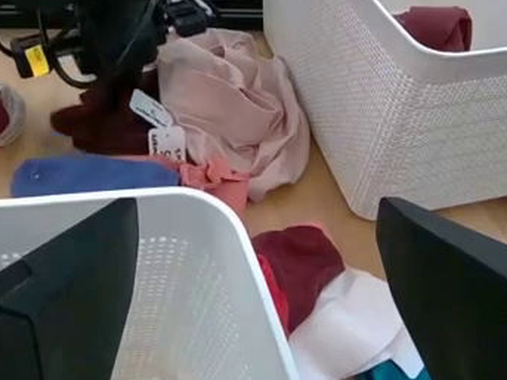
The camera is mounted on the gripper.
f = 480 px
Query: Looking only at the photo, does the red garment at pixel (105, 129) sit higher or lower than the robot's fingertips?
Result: higher
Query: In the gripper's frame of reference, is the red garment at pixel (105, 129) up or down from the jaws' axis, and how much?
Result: down by 9.6 cm
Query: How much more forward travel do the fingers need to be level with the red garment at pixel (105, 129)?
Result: 34.3 cm
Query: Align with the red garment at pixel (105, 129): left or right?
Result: left
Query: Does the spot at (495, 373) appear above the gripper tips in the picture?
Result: no
